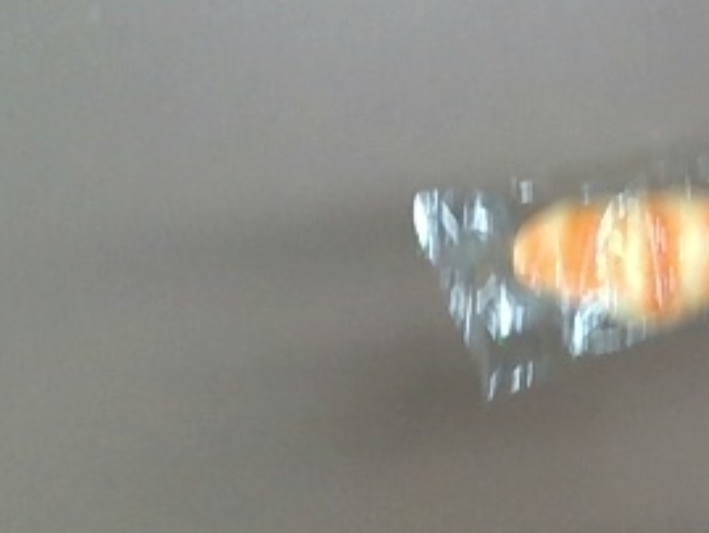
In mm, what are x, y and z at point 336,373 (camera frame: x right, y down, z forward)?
(-7, 55, 549)

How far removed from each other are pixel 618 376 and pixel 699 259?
0.08 metres

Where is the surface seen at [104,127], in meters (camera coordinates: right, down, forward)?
(-0.120, -0.069, 0.530)

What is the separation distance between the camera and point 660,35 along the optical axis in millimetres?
481

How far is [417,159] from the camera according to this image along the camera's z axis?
512 millimetres

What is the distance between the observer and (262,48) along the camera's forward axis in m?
0.51

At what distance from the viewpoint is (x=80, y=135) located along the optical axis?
53.3 centimetres

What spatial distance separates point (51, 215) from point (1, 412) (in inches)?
4.36

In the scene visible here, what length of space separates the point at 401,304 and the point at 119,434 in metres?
0.16

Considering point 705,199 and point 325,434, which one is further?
point 325,434

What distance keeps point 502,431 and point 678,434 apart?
95mm

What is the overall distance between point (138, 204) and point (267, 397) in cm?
11.9

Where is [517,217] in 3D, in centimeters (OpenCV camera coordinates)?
(8.2, -2.5, 50.9)

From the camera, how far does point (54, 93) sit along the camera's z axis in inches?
20.83

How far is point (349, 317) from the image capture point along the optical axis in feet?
1.77

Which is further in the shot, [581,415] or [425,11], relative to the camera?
[581,415]

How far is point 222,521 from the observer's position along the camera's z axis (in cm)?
57.6

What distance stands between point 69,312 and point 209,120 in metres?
0.12

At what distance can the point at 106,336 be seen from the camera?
558mm

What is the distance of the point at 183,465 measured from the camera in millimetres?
571

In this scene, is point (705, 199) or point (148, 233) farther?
point (148, 233)
